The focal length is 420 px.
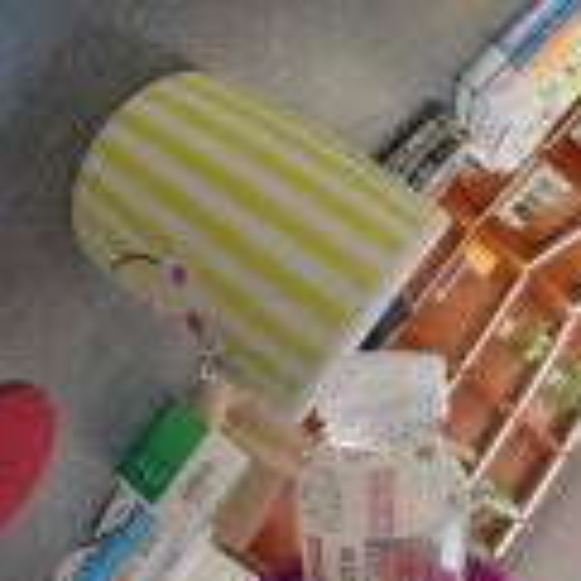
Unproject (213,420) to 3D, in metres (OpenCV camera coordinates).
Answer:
(-0.071, 0.110, 0.354)

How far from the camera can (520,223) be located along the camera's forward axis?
7.469ft

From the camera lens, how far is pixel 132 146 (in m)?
0.102

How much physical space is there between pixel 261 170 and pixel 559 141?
2.050 meters

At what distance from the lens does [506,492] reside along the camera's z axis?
2.076 meters

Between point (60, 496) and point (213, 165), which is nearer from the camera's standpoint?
point (213, 165)

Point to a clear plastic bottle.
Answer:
[386,544]

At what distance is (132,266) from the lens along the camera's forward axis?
105 mm

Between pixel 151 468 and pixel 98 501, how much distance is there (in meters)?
0.054

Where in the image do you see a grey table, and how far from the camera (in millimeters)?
(36,304), 123 millimeters

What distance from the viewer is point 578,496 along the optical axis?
1808 millimetres

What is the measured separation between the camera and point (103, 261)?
0.371 feet

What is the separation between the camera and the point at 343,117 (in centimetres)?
24.4

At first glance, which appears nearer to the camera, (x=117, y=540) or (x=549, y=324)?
(x=117, y=540)

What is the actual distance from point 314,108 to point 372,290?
15.8 centimetres

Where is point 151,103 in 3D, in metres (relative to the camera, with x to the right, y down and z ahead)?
(-0.042, -0.055, 0.106)

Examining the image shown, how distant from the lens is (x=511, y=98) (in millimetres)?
380

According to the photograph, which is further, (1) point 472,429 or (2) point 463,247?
(2) point 463,247

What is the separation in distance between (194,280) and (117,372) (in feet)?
0.447
